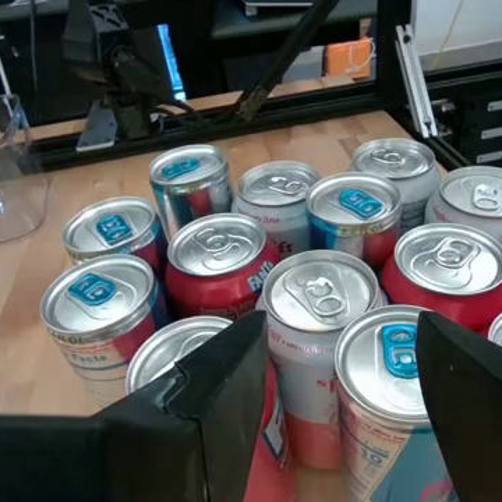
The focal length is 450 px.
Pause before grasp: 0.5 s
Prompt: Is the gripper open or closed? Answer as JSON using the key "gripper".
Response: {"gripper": "open"}

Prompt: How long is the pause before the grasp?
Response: The pause before the grasp is 0.5 s.

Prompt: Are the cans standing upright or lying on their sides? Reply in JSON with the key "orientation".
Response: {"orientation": "upright"}

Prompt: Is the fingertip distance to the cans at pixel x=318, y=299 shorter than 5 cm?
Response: No

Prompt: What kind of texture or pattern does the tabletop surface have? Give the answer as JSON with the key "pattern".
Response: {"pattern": "wood grain"}

